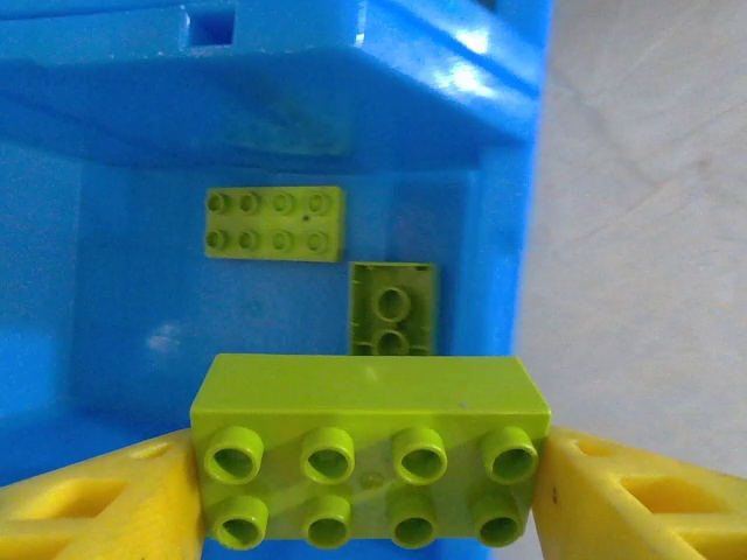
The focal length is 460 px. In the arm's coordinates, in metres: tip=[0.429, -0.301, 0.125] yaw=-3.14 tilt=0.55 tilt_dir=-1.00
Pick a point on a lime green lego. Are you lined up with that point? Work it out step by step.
Lime green lego: pixel (322, 449)
Where the gripper would land: (370, 454)
Offset right in the picture ~ -0.002 m
Offset up in the picture ~ 0.007 m
Picture right, in the arm's axes = (cos(yaw), sin(yaw)) = (cos(-3.14), sin(-3.14)) = (-1.000, -0.002)
Picture up, in the arm's axes = (-sin(yaw), cos(yaw)) = (0.002, -1.000)
Move = offset right * picture right + offset up * picture up = -0.002 * (-1.000, -0.002) + 0.007 * (0.002, -1.000) = (0.002, -0.007) m
Goal = tip + move = (0.429, -0.301) + (0.002, -0.007) = (0.431, -0.308) m
Length of the move = sqrt(0.002**2 + (-0.007)**2) = 0.007 m
Lined up (within 0.02 m)? 0.007 < 0.02, so yes
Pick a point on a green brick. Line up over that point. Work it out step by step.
Green brick: pixel (392, 294)
Where the gripper would land: (370, 454)
Offset right in the picture ~ -0.016 m (measured in the arm's xy plane; from this camera angle, the point appears right of the landing spot)
Offset up in the picture ~ 0.031 m
Picture right, in the arm's axes = (cos(yaw), sin(yaw)) = (cos(-3.14), sin(-3.14)) = (-1.000, -0.002)
Picture up, in the arm's axes = (-sin(yaw), cos(yaw)) = (0.002, -1.000)
Move = offset right * picture right + offset up * picture up = -0.016 * (-1.000, -0.002) + 0.031 * (0.002, -1.000) = (0.016, -0.031) m
Goal = tip + move = (0.429, -0.301) + (0.016, -0.031) = (0.445, -0.332) m
Length of the move = sqrt(0.016**2 + (-0.031)**2) = 0.035 m
Lined up before moving (within 0.02 m)? 0.035 >= 0.02, so no
